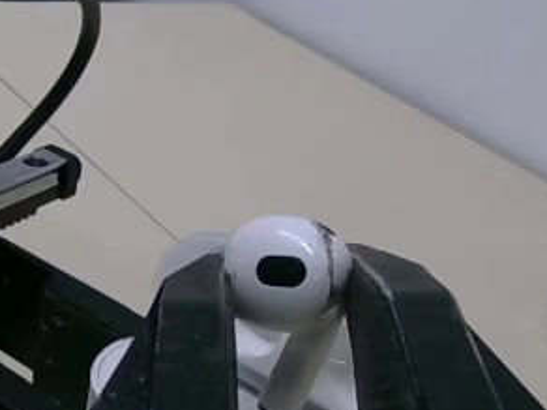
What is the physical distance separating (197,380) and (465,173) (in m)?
0.601

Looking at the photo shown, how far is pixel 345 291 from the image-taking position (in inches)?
3.81

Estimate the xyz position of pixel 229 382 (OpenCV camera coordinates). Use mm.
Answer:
(-4, 17, 69)

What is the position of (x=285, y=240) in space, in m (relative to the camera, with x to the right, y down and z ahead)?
(0.001, 0.005, 0.096)

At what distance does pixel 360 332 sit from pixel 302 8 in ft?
2.597

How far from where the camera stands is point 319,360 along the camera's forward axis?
0.324ft

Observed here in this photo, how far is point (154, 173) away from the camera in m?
0.481

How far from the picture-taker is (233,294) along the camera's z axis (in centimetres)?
9.5

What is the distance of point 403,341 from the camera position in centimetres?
7.3

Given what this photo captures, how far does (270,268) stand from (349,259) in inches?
0.41

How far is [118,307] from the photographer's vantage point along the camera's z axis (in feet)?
0.459

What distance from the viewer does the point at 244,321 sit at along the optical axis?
0.317ft

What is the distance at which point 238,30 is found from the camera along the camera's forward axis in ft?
2.634

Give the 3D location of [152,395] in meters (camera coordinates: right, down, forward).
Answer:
(-0.011, 0.017, 0.066)

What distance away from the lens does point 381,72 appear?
0.789m

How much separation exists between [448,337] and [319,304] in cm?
2.3

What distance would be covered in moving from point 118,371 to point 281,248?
31 millimetres
